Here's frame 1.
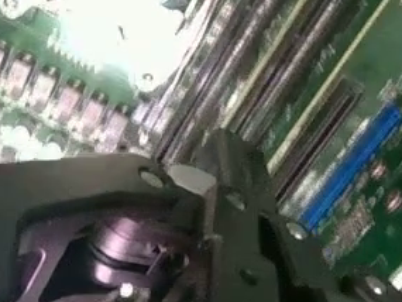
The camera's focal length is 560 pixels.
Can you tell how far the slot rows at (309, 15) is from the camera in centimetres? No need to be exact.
20 cm

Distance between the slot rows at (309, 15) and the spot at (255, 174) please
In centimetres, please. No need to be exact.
8 cm

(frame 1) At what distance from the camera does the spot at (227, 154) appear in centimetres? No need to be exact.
15 cm

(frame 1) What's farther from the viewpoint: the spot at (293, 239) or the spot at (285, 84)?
the spot at (285, 84)

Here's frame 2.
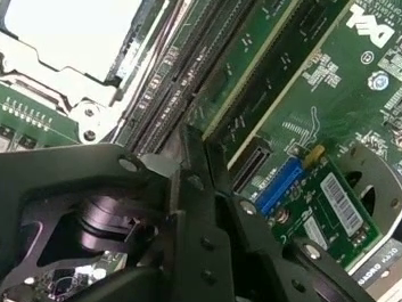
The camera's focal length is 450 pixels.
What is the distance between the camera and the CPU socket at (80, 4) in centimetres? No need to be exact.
17 cm

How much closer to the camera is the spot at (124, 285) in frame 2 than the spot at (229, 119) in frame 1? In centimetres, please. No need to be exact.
14 cm

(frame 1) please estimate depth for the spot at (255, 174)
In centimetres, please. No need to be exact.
15 cm

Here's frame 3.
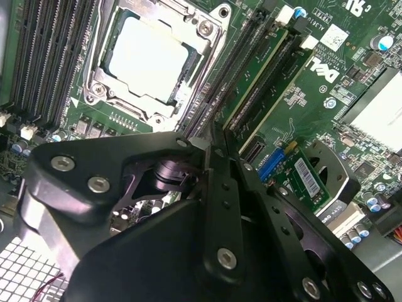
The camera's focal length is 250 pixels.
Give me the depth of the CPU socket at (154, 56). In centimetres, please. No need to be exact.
16 cm

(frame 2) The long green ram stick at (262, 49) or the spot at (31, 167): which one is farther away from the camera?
the long green ram stick at (262, 49)

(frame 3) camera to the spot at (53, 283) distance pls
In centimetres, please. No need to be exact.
18 cm

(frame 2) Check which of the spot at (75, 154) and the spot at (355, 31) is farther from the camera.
the spot at (355, 31)

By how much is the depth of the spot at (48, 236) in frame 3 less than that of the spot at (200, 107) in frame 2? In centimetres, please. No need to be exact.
13 cm

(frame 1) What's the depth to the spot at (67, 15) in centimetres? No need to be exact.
20 cm

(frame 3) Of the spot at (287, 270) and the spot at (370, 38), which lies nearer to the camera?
the spot at (287, 270)

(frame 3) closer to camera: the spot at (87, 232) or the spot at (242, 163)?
the spot at (87, 232)

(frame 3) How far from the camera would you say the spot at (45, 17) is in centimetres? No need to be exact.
16 cm

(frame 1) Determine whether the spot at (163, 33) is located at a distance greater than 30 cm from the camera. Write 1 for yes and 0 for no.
0

